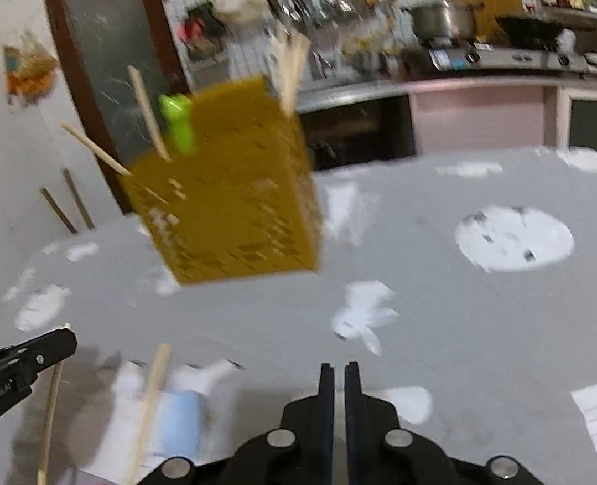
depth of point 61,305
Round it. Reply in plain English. Seen from the camera, point 61,305 lies at a depth of 38 cm.
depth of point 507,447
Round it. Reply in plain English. Seen from the camera, point 507,447 lies at a depth of 13 cm.
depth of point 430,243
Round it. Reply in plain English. Seen from the camera, point 430,243 lies at a depth of 28 cm.
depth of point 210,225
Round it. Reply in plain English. Seen from the camera, point 210,225 lies at a depth of 29 cm.
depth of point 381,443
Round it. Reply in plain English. Seen from the camera, point 381,443 lies at a depth of 7 cm.
